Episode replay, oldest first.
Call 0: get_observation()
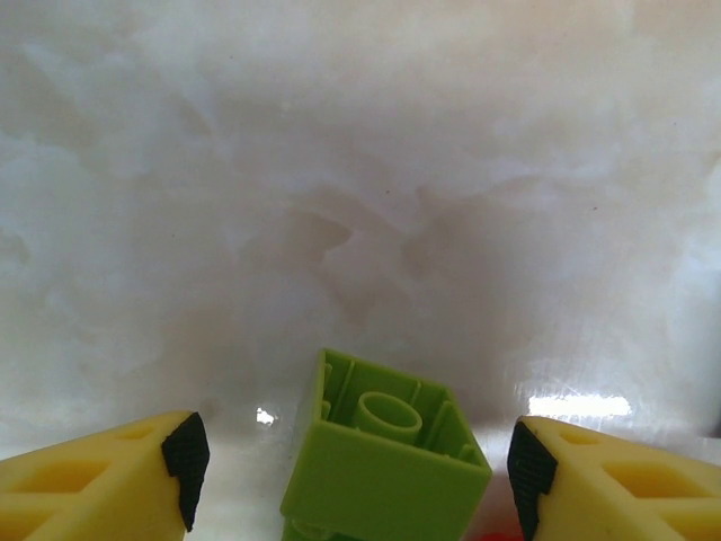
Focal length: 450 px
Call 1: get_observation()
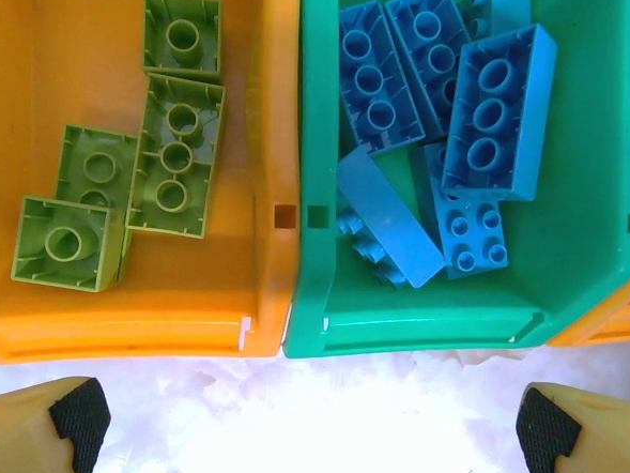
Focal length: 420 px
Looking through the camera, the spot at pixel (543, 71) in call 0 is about 89 millimeters away.
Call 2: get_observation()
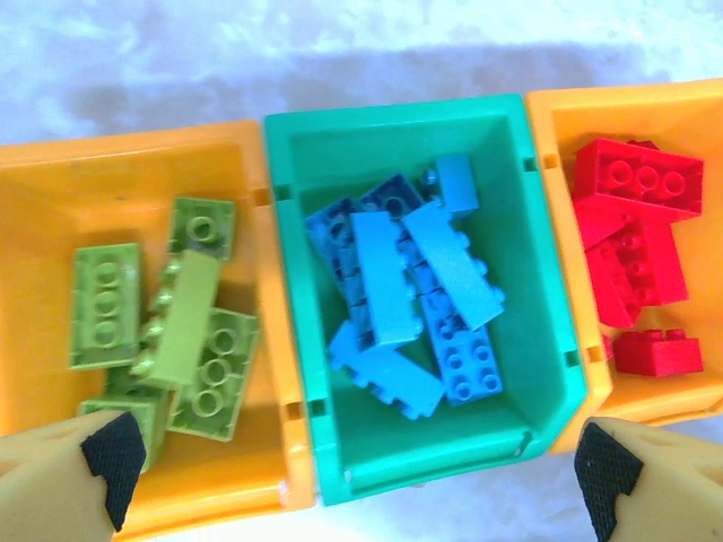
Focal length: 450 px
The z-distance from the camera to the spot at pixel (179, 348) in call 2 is 204 millimeters.
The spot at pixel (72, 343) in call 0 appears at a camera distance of 99 millimeters.
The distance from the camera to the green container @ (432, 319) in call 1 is 172 millimeters.
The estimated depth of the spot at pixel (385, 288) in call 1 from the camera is 186 millimeters.
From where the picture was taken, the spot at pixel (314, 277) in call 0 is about 97 millimeters away.
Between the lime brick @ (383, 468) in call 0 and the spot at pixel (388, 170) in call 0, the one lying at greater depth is the spot at pixel (388, 170) in call 0.
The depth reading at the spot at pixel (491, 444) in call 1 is 227 millimeters.
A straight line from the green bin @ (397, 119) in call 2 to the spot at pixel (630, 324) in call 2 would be 174 millimeters long.
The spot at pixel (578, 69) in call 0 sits 89 millimeters from the camera.
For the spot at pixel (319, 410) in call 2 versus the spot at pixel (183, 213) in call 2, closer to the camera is the spot at pixel (319, 410) in call 2.
